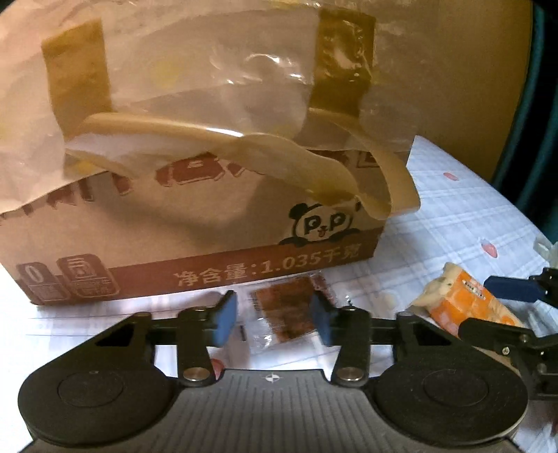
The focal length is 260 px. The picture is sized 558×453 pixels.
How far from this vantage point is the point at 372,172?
4.86 inches

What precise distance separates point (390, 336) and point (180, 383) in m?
0.074

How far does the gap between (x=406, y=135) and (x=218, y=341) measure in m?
0.128

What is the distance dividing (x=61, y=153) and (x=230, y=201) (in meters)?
0.077

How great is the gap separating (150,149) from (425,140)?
515 mm

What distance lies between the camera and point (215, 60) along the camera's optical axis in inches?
2.76

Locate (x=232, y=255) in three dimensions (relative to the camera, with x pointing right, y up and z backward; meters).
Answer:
(-0.023, -0.012, -0.138)

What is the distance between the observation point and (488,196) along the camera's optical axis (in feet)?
0.928

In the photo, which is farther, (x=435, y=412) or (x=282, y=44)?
(x=282, y=44)

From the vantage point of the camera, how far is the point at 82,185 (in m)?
0.084

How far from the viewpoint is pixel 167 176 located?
9.6 centimetres

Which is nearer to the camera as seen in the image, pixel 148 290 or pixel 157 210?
pixel 157 210

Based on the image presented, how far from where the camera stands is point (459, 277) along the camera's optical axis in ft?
0.462

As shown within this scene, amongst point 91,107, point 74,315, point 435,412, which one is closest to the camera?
point 435,412

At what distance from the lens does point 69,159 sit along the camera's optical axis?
2.94 inches

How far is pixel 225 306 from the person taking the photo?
10.7 cm

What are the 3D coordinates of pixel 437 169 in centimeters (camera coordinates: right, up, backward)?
(24.0, 9.6, -32.6)

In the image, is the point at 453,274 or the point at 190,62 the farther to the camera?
the point at 453,274

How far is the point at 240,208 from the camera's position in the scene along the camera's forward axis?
118 mm

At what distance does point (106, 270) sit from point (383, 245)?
0.645 ft

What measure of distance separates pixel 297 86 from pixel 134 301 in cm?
15.4

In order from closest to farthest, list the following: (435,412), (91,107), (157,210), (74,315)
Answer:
(435,412) < (91,107) < (157,210) < (74,315)

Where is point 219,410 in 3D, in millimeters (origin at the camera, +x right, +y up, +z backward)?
(-12, -40, -48)
